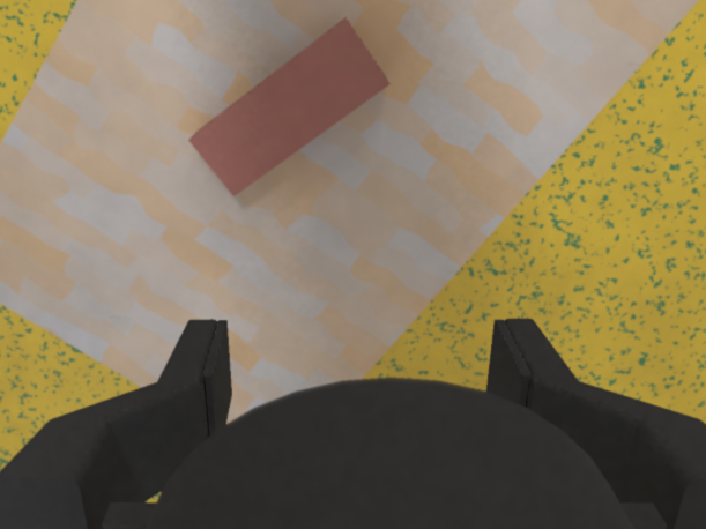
Input: Camera distance of the block located at (290, 107)?
Output: Looks like 36.4cm.
Input: For this image, determine the depth of the spot at pixel (0, 132).
Output: About 39.1cm from the camera.
Input: depth check: the spot at pixel (362, 56) beyond the spot at pixel (489, 208)? Answer yes or no.
Output: No.
